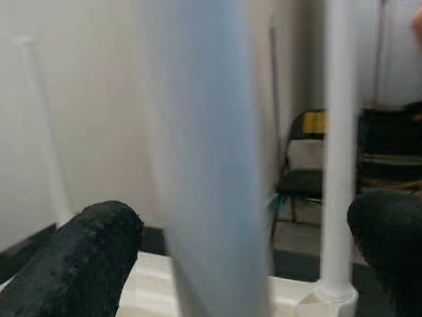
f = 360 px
Measured from the camera, is point [360, 223] farther than point [96, 296]? Return a boolean.

true

What distance separates point [364, 197] from the camera?

10.1 cm

From this vantage point, how far off is the leg @ [213, 189]?

8.6 cm

Along the camera's optical axis, how much farther is point [389, 257] than point [19, 290]?

2.3 cm

Distance of point [133, 216] from the lens?

9.8 cm

please estimate depth for point [189, 107]

8.2 cm

